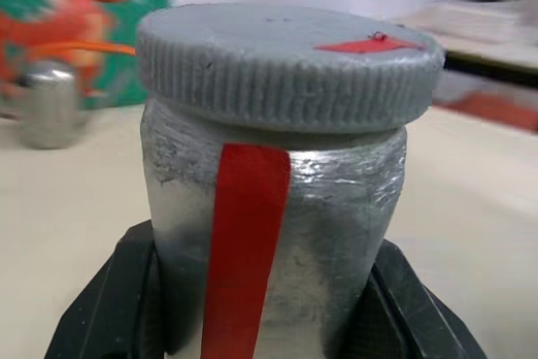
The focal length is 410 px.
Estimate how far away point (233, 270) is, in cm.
6.2
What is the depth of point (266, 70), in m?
0.05
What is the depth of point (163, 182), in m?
0.06
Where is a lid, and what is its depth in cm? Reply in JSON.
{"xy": [245, 65], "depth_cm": 5.2}
